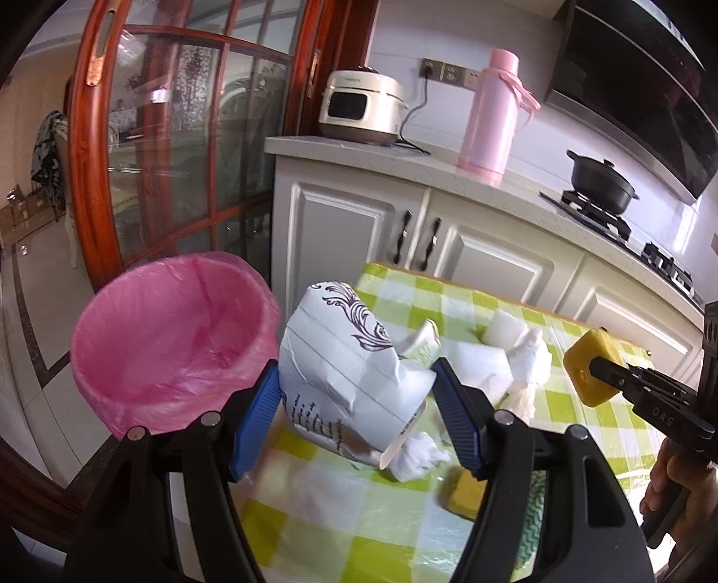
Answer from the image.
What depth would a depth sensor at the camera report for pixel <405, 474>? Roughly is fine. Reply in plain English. Looks like 20 cm.
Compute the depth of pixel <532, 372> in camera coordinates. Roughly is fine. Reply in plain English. Looks like 28 cm.
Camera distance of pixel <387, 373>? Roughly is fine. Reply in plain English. It's roughly 9 cm from the lens.
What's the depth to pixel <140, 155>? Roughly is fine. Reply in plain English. About 38 cm from the camera.
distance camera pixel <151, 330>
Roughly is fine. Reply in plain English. Close to 31 cm.
